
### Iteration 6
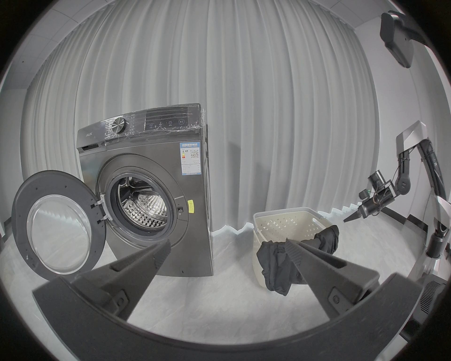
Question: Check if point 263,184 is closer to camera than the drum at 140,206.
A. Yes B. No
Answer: B.

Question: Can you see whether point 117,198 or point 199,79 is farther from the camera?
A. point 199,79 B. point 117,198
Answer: A.


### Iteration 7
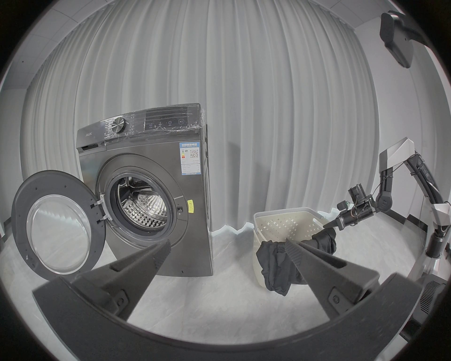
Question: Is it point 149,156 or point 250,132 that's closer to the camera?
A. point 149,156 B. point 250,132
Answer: A.

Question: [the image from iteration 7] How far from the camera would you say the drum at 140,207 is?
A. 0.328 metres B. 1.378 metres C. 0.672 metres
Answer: C.

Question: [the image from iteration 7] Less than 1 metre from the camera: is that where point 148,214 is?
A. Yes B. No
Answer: A.

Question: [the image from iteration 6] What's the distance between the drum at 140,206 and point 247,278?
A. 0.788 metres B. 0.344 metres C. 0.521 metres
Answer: A.

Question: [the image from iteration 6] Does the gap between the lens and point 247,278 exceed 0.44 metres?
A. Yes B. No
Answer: A.

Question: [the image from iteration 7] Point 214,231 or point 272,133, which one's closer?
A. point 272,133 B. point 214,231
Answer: A.

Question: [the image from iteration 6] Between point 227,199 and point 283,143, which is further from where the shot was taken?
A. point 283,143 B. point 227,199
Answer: B.

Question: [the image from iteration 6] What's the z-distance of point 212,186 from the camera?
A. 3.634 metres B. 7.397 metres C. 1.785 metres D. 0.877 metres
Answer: D.

